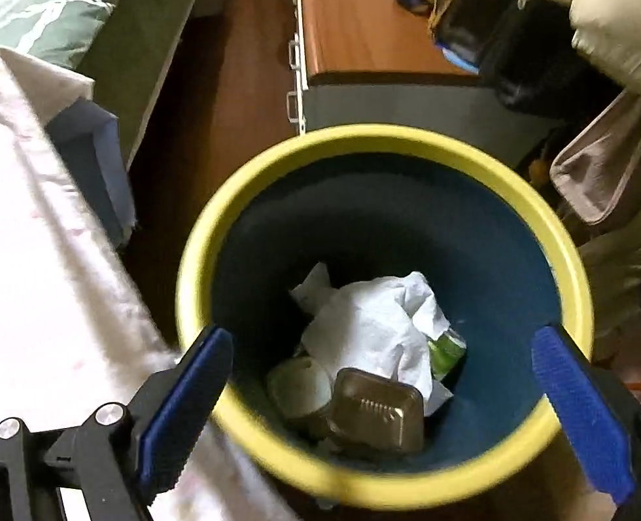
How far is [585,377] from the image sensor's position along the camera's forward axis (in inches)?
2.98

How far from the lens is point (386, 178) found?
0.285 meters

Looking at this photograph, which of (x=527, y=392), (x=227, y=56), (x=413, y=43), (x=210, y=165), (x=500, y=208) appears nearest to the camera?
(x=527, y=392)

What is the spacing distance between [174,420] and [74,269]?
128mm

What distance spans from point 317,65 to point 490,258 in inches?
14.79

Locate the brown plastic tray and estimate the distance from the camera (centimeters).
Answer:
[377,413], 28.4 centimeters

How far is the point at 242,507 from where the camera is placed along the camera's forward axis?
15.1 centimetres

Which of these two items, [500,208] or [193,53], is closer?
[500,208]

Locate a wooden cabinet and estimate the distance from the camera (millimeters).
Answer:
(362, 8), 607 millimeters

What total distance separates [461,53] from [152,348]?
55.9cm

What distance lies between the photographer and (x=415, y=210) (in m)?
0.302

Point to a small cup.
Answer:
(300, 385)

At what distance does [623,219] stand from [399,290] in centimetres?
21.1

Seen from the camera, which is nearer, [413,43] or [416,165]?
[416,165]

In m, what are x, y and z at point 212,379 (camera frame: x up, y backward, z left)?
(-0.032, -0.102, 0.029)

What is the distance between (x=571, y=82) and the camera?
303 mm

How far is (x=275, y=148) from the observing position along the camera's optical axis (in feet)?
0.830

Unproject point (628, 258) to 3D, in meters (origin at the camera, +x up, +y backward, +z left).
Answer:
(-0.005, -0.311, -0.300)

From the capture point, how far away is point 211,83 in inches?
56.66

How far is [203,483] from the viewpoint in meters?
0.130
